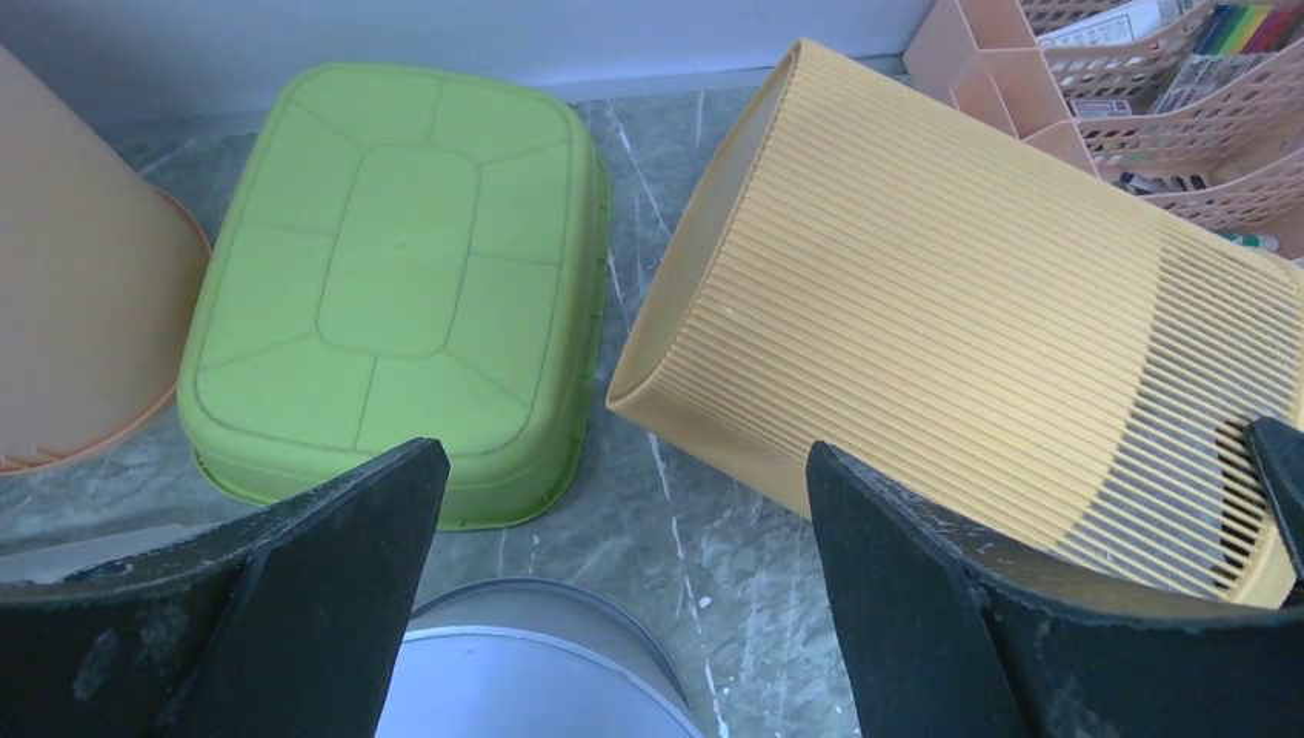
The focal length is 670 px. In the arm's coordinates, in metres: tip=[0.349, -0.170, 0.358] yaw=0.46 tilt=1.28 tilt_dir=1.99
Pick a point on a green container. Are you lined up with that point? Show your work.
Green container: pixel (400, 308)
Where the gripper would land if lowered straight down: (578, 582)
Offset right in the picture ≈ -0.128 m
Offset up in the picture ≈ 0.164 m
Picture right, in the arm's axes = (cos(yaw), sin(yaw)) = (cos(0.46), sin(0.46)) = (0.896, 0.444)
Picture up, in the arm's axes = (-sin(yaw), cos(yaw)) = (-0.444, 0.896)
Move = offset right * picture right + offset up * picture up = -0.128 * (0.896, 0.444) + 0.164 * (-0.444, 0.896) = (-0.188, 0.090) m
Goal = tip + move = (0.349, -0.170) + (-0.188, 0.090) = (0.161, -0.080) m
Length of the move = sqrt((-0.188)^2 + 0.090^2) = 0.208 m
Lined up (within 0.02 m)? 0.208 >= 0.02, so no
